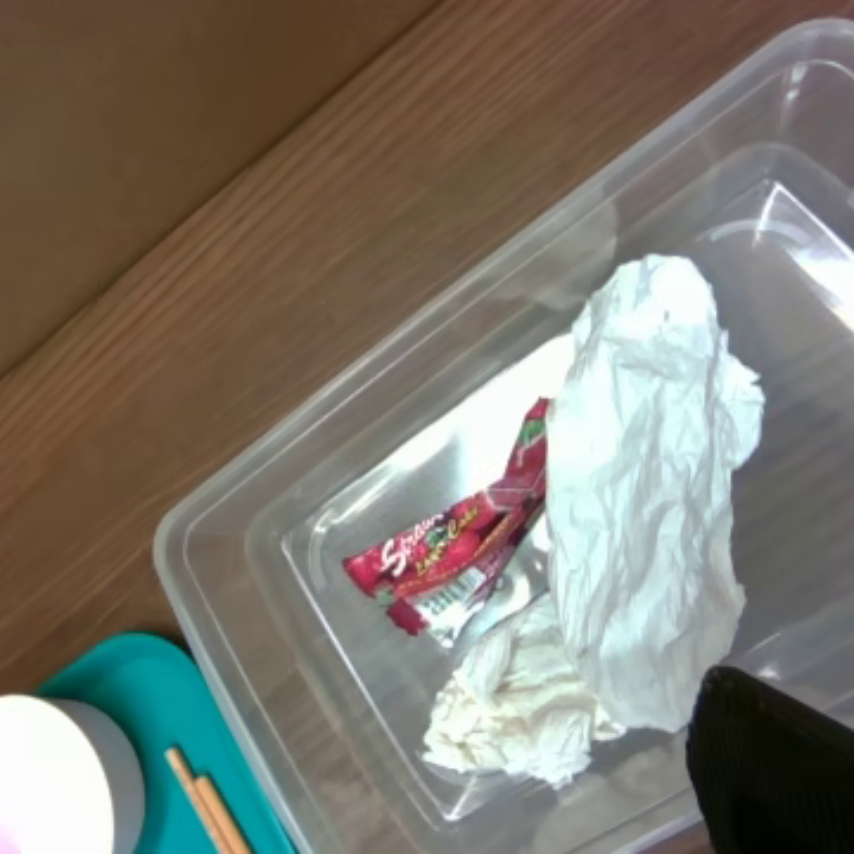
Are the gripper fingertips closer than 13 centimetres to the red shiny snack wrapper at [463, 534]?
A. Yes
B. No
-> B.
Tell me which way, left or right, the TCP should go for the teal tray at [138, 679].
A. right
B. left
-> B.
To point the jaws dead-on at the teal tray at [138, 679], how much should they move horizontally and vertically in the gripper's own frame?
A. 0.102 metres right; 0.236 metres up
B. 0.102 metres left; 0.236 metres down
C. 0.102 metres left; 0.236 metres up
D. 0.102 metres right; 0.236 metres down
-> B.
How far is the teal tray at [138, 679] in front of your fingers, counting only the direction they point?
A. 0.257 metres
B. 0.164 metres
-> A.
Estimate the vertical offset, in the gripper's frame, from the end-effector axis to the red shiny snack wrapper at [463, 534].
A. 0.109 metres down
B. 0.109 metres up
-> A.
